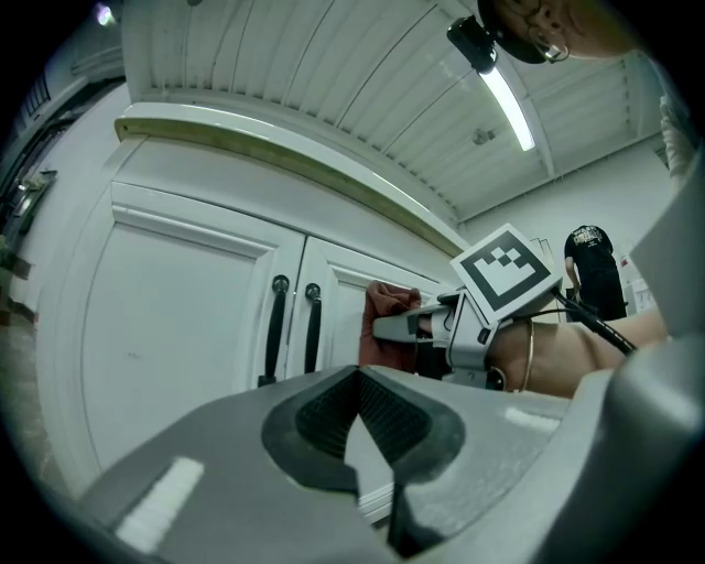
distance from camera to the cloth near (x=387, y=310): 17.6 cm
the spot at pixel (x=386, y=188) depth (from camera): 26.5 cm
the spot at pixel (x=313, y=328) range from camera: 16.0 cm
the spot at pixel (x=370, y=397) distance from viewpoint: 9.1 cm
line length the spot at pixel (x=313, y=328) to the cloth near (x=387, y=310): 8.0 cm
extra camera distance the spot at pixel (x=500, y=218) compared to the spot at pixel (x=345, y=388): 203.4 cm
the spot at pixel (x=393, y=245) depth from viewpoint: 29.1 cm
